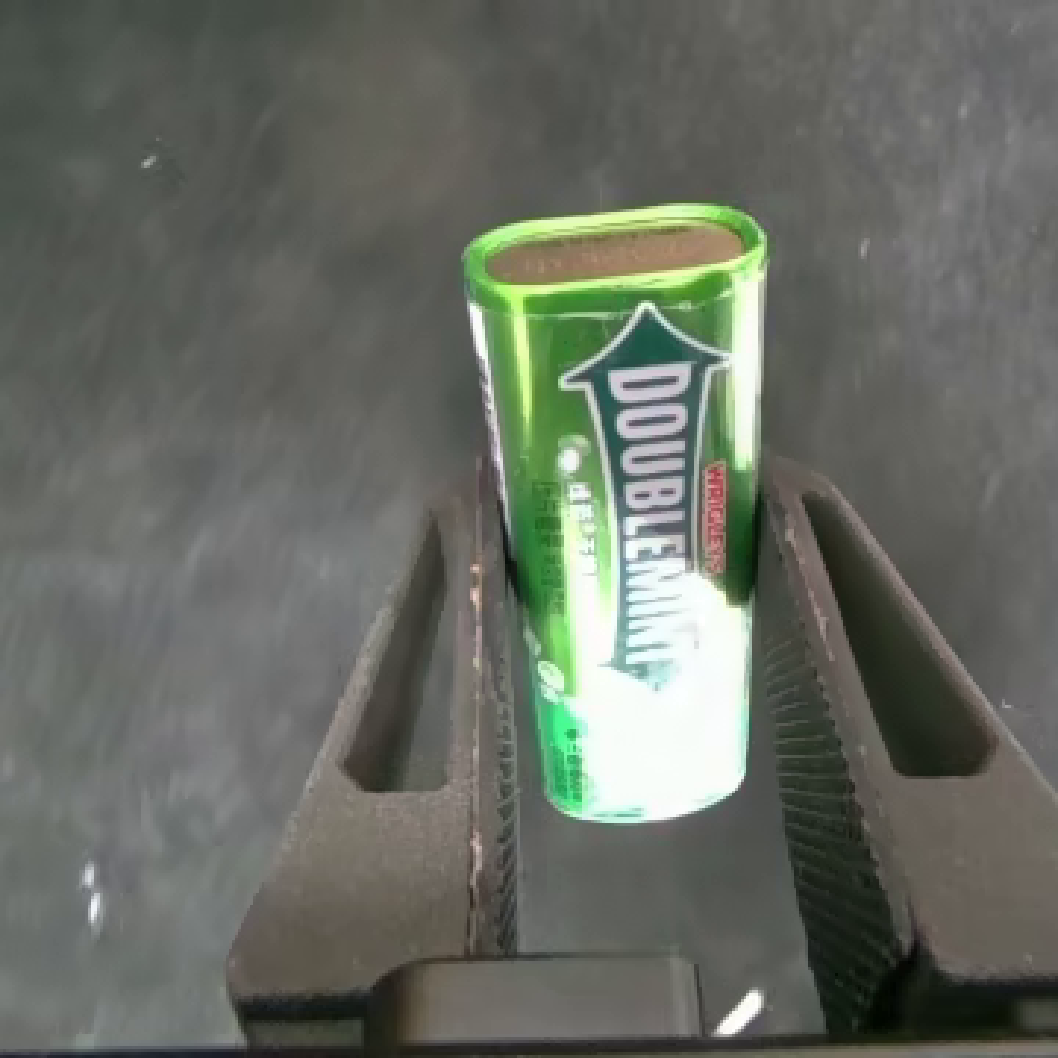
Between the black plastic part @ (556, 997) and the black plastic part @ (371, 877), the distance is 1.8 cm.
